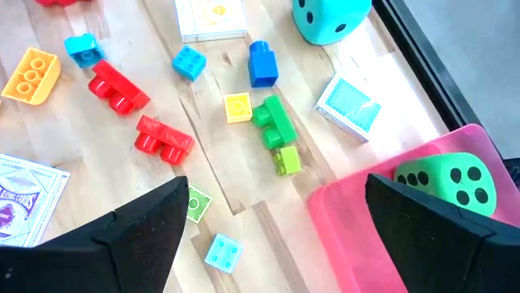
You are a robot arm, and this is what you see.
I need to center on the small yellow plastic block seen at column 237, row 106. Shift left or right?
For the small yellow plastic block seen at column 237, row 106, it's left.
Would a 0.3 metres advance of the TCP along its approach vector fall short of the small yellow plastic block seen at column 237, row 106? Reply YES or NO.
NO
